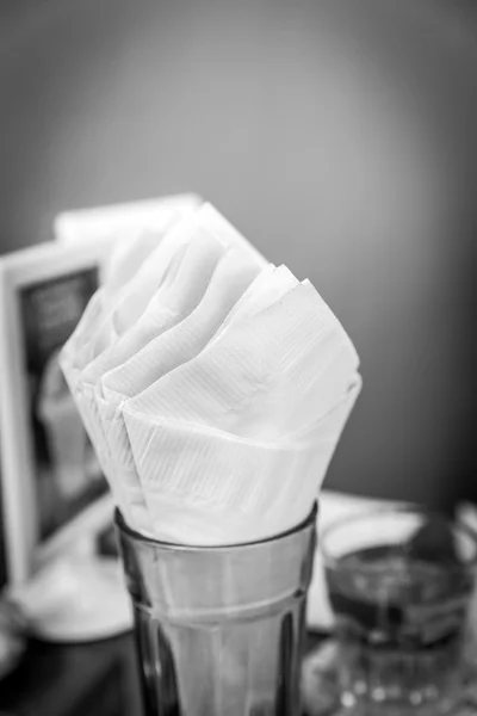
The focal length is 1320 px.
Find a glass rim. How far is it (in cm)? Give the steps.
Location: (211, 548)
Edges: (121, 531), (314, 526)
Apparent size = sqrt((314 - 121)**2 + (531 - 526)**2) = 193 px
Actual size ~ 7.6 cm
Depth = focal length * actual size / apparent size = 1320 * 7.6 / 193 = 52.0 cm
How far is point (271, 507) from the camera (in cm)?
49.2
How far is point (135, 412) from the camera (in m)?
0.479
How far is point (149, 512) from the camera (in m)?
0.499
